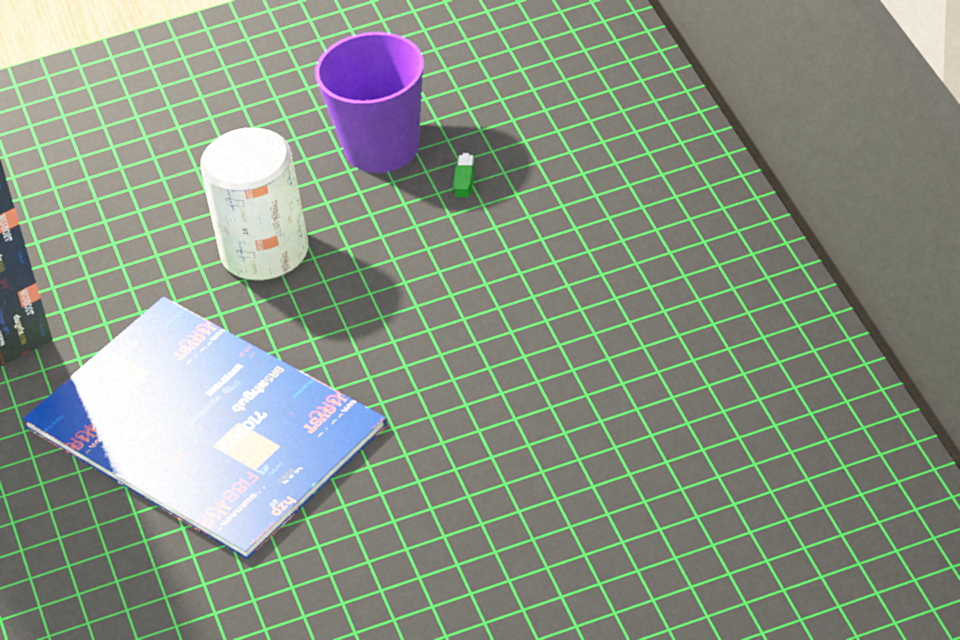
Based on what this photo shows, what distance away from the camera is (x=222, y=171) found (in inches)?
88.83

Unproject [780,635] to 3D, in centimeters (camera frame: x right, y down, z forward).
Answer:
(21.6, 22.7, 201.4)

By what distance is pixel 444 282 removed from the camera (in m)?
2.301

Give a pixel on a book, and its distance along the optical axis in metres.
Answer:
(205, 426), 2.198 metres

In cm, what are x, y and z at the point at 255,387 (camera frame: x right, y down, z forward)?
(-17.8, 5.4, 222.3)

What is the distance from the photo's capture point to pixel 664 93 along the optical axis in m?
2.441

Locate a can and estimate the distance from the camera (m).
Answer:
[255, 203], 2.256 m

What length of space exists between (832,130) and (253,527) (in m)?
0.548

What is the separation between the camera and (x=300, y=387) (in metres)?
2.218

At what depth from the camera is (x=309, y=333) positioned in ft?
7.459

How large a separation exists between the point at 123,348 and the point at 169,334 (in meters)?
0.039

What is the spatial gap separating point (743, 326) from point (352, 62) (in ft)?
1.398

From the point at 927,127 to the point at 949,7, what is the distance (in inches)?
54.66

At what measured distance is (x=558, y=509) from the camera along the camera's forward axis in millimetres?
2117

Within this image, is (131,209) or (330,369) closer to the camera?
(330,369)

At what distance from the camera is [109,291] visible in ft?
7.645

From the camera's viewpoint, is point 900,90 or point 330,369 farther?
point 330,369

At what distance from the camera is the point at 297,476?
215.2cm
